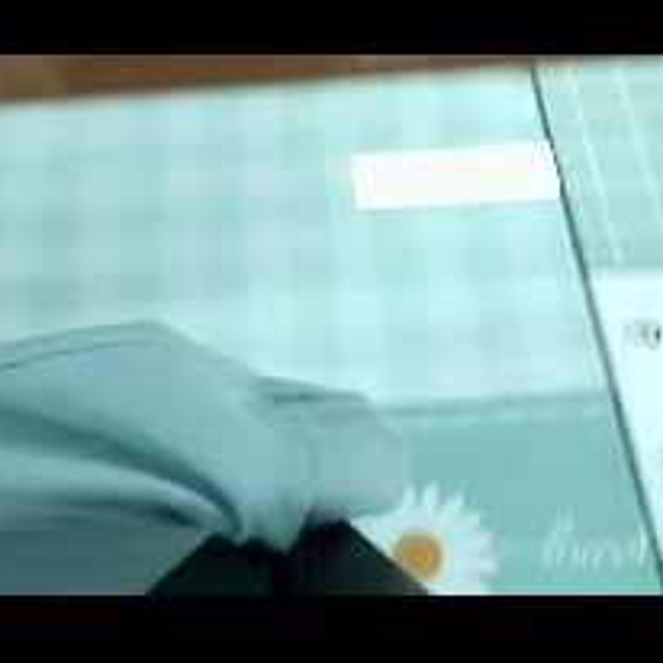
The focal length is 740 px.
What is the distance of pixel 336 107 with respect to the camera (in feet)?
2.508

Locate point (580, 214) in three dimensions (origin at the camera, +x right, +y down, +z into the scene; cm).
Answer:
(23.2, -10.9, 71.5)

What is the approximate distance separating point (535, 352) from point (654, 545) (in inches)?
7.01

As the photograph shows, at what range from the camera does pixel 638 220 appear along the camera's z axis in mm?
714

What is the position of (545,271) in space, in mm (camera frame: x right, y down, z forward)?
(193, -54, 688)

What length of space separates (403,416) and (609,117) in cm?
38.1

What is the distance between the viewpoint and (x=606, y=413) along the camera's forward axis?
24.85 inches

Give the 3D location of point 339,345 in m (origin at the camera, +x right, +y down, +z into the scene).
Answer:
(0.007, 0.013, 0.650)

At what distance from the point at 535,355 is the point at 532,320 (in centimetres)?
3.4

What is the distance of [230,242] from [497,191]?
260mm

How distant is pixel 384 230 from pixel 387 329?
0.343 feet

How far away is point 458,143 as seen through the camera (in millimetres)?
749

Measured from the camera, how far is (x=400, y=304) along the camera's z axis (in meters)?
0.670

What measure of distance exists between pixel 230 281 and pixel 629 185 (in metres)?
0.389

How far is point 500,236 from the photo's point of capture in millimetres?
704

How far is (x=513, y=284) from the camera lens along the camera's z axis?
0.682m

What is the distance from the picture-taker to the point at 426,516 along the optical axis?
1.934 ft

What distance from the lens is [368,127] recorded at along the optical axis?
0.755 metres
